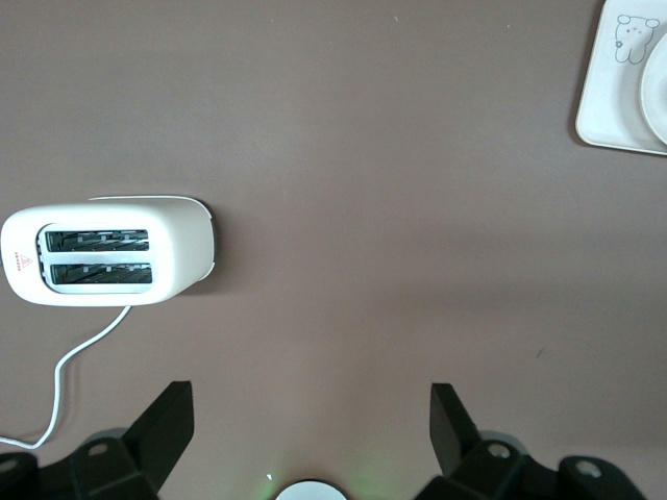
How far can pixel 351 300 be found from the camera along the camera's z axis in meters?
0.659

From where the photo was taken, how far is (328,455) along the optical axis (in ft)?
2.327

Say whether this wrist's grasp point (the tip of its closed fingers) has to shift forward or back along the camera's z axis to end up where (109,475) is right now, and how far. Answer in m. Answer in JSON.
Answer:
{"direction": "back", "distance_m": 0.072}

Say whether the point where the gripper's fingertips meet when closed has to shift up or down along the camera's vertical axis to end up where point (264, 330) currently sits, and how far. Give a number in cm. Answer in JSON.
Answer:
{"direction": "down", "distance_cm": 6.4}

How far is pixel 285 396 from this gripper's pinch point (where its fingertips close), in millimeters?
562

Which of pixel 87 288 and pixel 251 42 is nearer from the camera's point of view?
pixel 87 288

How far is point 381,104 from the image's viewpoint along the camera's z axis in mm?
604

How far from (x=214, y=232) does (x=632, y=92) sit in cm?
66.4

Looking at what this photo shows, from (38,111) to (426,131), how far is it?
0.597m

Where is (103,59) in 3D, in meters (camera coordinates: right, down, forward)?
(-0.350, -0.292, 0.600)

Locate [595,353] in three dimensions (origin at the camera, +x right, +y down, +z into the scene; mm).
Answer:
(431, 165, 666)

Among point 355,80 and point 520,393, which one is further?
point 520,393

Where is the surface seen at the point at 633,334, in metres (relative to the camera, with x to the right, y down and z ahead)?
(0.488, 0.133, 0.659)

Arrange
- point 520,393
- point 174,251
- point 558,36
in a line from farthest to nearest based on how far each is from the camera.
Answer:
point 520,393 → point 558,36 → point 174,251

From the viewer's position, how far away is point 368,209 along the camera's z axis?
0.633m

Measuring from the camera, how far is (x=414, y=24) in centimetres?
58.4

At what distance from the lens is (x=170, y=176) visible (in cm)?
62.9

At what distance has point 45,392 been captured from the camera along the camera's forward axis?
69.7 cm

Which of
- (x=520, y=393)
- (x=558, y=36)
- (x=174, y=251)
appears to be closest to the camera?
(x=174, y=251)

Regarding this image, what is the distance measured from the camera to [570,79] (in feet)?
1.946

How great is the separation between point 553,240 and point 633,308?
179 millimetres

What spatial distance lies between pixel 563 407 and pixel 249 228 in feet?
1.996

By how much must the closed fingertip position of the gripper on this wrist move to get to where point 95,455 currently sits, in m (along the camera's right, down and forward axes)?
(-0.051, -0.011, -0.062)

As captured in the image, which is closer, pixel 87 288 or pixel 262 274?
pixel 87 288

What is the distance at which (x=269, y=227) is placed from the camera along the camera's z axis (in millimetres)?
640

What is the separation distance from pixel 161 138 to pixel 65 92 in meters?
0.159

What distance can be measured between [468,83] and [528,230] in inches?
9.61
